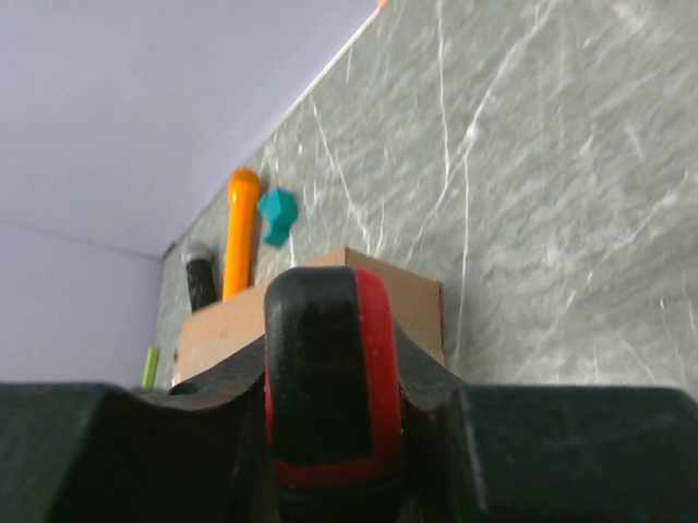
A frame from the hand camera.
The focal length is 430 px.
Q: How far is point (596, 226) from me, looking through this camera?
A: 26.7 centimetres.
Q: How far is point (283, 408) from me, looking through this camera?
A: 6.2 centimetres.
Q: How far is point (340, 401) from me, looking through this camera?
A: 6.3 centimetres.
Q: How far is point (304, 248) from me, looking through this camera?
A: 51.6 centimetres.
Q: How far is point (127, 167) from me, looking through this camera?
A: 74.5 centimetres.
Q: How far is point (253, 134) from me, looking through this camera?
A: 72.7 centimetres.
